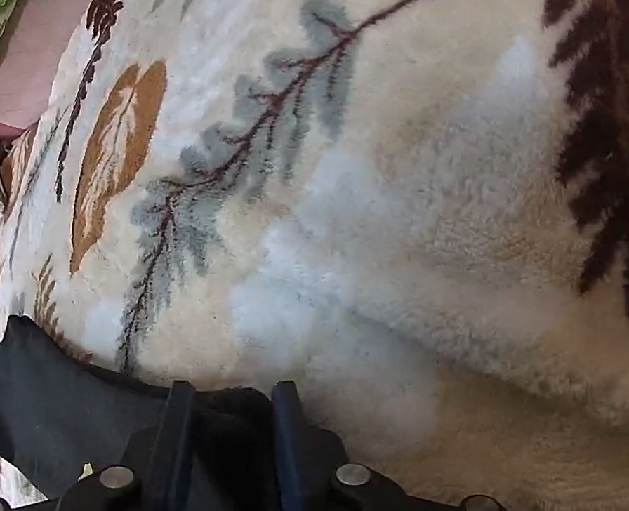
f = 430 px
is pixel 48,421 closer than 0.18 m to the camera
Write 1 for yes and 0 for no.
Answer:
0
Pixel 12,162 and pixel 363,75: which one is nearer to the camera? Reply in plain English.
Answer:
Pixel 363,75.
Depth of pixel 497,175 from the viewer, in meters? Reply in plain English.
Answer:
0.093 m or so.
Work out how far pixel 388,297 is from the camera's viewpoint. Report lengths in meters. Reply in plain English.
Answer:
Around 0.108 m.
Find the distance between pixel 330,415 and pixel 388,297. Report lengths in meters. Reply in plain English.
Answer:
roughly 0.037 m
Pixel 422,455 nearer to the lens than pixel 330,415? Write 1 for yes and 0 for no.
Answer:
1
